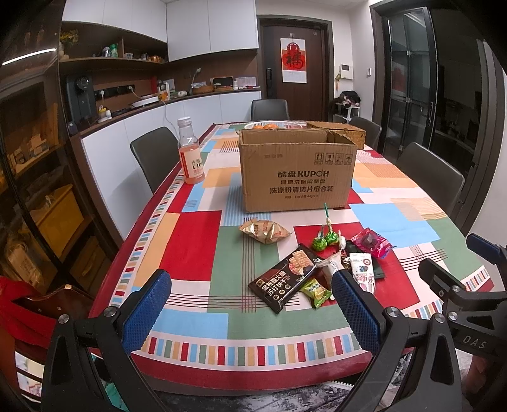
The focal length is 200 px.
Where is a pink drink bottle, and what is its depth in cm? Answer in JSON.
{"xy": [191, 152], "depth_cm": 49.6}
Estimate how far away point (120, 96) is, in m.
1.256
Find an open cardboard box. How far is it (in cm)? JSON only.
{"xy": [296, 173], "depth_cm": 35.6}
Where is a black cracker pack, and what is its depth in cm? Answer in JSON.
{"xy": [287, 280], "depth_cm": 26.3}
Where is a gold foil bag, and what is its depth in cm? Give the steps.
Position in the image: (265, 230)
Edge pixels: (243, 223), (285, 238)
Size in pixels = sqrt((285 - 243)^2 + (238 - 223)^2) = 45 px
Physical size ≈ 7.8 cm
Distance = focal length * physical size / size in pixels = 200 * 7.8 / 45 = 34.7 cm
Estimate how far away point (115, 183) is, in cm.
90.8
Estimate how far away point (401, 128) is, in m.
1.355
